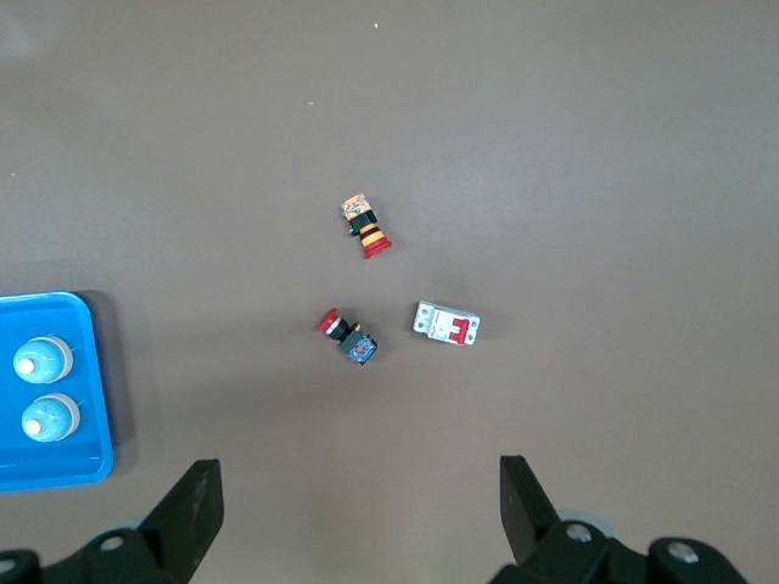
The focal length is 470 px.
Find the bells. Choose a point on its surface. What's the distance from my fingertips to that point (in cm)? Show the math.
Where the fingertips would meet: at (361, 465), depth: about 16.4 cm
Bells: at (40, 361), depth: about 60.4 cm
Forward = object depth - fingertip depth = 60.4 - 16.4 = 44.0 cm
Right of the fingertips: about -44.4 cm
Down from the fingertips: about 2.8 cm
Straight-line distance = sqrt(forward^2 + right^2 + down^2) = sqrt(44.0^2 + (-44.4)^2 + 2.8^2) = 62.6 cm
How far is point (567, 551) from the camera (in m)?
0.098
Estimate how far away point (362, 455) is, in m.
0.654
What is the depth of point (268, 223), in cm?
62.2
